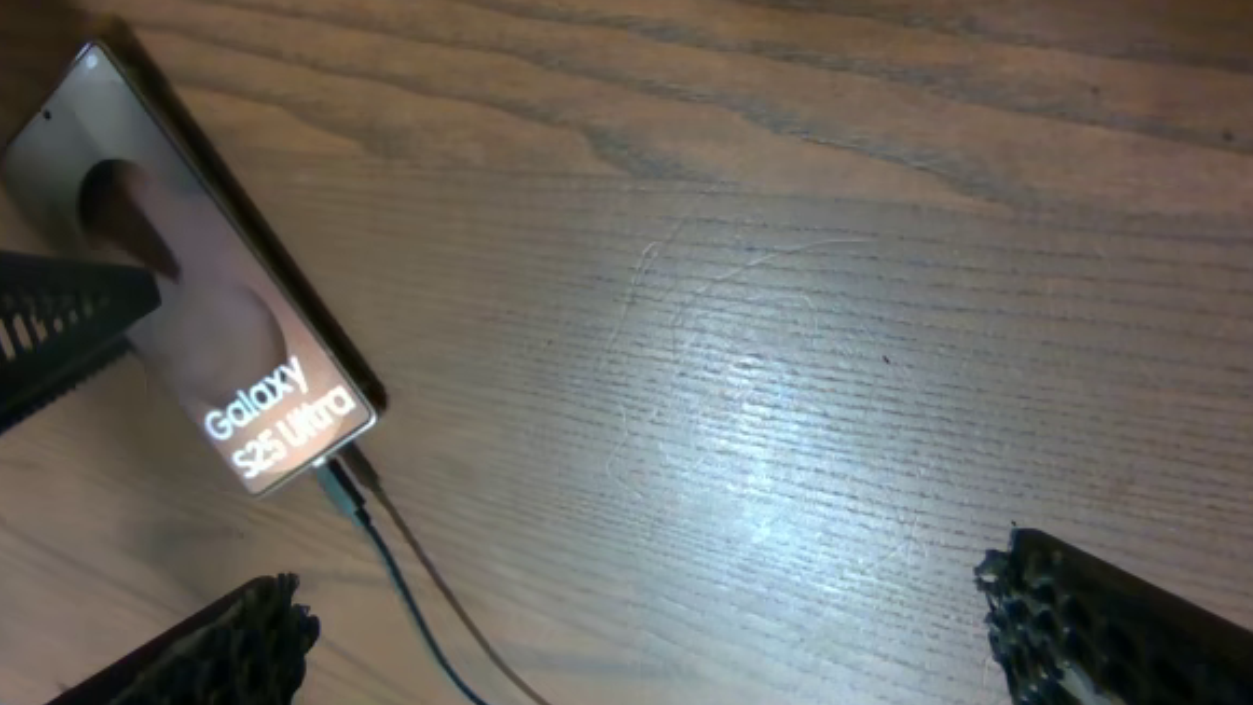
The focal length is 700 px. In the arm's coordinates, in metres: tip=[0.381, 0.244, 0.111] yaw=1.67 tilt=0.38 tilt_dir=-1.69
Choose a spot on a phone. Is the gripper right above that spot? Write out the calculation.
Phone: pixel (121, 186)
Going straight down, the gripper lands at: (777, 348)
Offset right in the image ≈ -0.243 m
Offset up in the image ≈ 0.036 m
Image right, in the arm's axes = (cos(yaw), sin(yaw)) = (cos(1.67), sin(1.67)) = (-0.099, 0.995)
Image up, in the arm's axes = (-sin(yaw), cos(yaw)) = (-0.995, -0.099)
Move = offset right × image right + offset up × image up = -0.243 × (-0.099, 0.995) + 0.036 × (-0.995, -0.099) = (-0.012, -0.245) m
New position = tip + move = (0.381, 0.244) + (-0.012, -0.245) = (0.369, -0.001) m
Distance to move = √((-0.012)² + (-0.245)²) = 0.245 m
Lined up (within 0.02 m)? 0.245 ≥ 0.02, so no
